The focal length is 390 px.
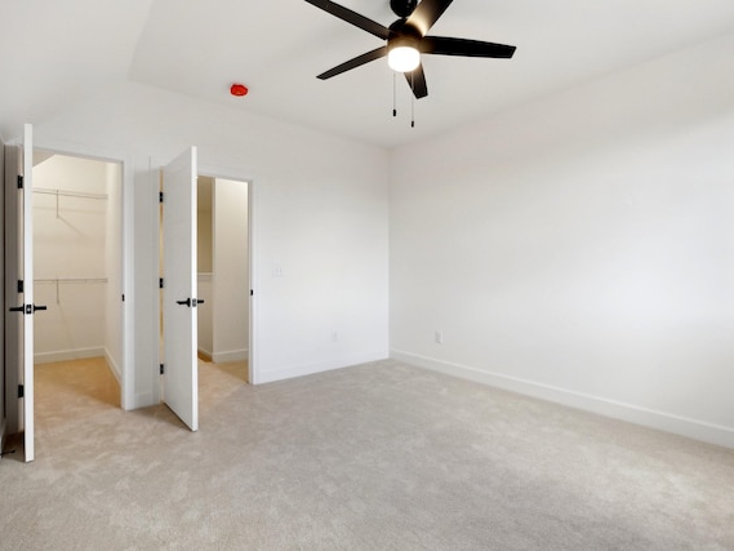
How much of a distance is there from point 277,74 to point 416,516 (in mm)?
3055

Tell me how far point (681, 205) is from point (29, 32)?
147 inches

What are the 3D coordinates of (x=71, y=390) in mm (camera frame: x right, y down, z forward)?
(-2707, 1056, 3750)

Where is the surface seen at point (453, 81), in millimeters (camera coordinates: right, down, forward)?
(690, -1532, 3089)

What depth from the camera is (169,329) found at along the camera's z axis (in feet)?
10.7

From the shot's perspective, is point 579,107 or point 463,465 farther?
point 579,107

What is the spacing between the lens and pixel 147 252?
331cm

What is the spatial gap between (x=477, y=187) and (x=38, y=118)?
3.52 metres

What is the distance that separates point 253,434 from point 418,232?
2773 millimetres

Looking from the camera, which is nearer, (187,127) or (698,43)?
(698,43)

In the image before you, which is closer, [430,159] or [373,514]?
[373,514]

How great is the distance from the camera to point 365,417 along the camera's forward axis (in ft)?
9.78

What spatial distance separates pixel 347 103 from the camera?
3558 millimetres

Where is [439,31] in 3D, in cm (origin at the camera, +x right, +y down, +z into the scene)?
(46, -153, 245)

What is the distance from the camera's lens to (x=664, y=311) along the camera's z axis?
267 centimetres

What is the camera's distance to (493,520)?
5.68 ft

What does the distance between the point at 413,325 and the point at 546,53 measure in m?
2.96

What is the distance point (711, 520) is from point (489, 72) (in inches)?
117

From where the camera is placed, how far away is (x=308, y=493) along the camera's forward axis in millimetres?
1978

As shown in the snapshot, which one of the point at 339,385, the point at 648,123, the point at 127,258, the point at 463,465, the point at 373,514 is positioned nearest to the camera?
the point at 373,514

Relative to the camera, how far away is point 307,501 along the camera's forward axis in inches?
75.3

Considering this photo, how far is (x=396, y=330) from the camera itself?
4820 millimetres

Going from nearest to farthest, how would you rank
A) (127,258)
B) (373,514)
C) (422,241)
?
(373,514), (127,258), (422,241)
